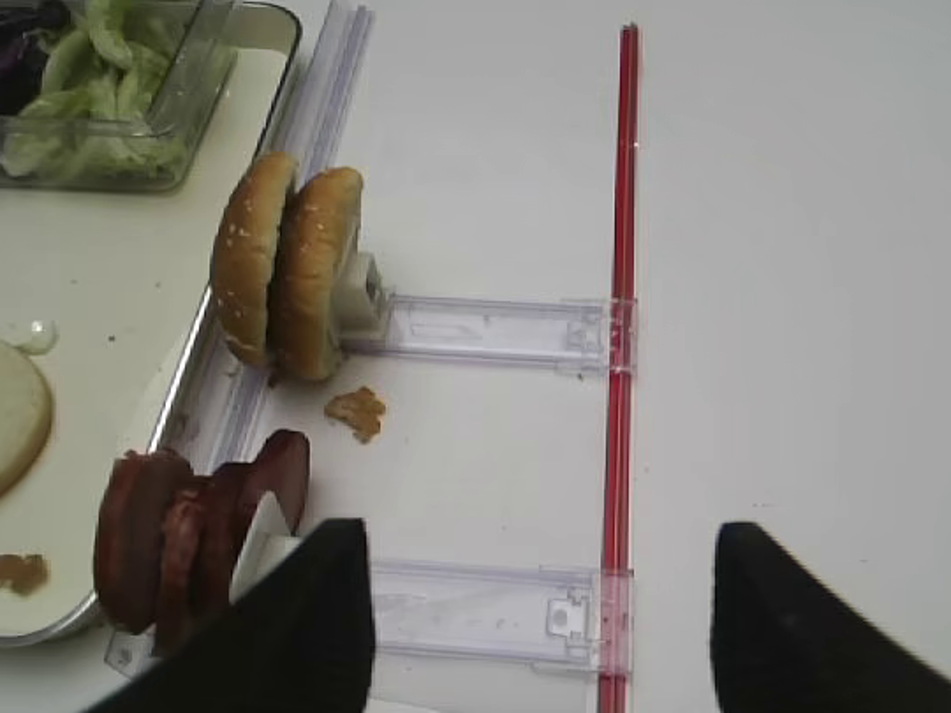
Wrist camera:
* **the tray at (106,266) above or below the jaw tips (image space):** Above.
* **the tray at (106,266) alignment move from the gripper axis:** Left by 208mm, then down by 42mm.
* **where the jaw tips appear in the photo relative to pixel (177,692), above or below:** Above.
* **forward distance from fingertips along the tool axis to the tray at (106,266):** 306mm.
